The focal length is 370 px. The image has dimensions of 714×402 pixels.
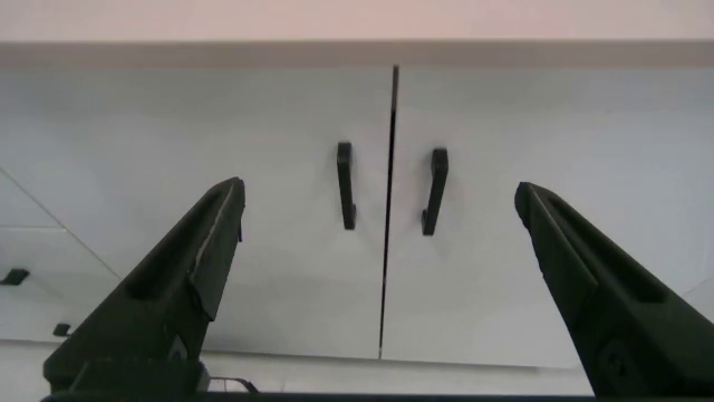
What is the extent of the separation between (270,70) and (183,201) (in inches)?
7.64

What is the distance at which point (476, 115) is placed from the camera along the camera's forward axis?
28.3 cm

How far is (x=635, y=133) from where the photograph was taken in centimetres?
28.4

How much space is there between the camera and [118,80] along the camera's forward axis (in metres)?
0.266

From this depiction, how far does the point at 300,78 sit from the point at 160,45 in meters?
0.093

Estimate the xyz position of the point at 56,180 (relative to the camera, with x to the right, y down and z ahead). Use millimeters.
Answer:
(-300, -21, 363)

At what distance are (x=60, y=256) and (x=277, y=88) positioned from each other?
1.457 feet

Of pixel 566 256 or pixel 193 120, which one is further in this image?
pixel 193 120

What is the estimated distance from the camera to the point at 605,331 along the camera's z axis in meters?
0.080

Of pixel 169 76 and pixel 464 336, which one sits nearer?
pixel 169 76

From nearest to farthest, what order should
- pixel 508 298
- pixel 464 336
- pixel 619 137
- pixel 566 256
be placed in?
pixel 566 256
pixel 619 137
pixel 508 298
pixel 464 336

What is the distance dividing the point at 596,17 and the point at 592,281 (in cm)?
24.0

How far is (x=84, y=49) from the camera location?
9.46 inches

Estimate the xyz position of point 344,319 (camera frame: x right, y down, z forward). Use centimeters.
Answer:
(-1.7, 19.3, 58.9)

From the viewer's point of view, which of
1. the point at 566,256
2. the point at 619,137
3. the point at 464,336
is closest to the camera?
the point at 566,256

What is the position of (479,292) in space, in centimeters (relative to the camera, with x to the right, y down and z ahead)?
(16.9, 12.4, 49.3)

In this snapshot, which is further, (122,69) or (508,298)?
(508,298)

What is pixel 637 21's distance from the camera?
0.238 meters

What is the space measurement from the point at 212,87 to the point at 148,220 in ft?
0.715

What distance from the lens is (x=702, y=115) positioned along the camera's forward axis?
26.9cm

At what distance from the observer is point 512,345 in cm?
62.0

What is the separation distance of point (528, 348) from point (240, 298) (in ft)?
1.614

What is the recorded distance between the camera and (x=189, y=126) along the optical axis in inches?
11.80
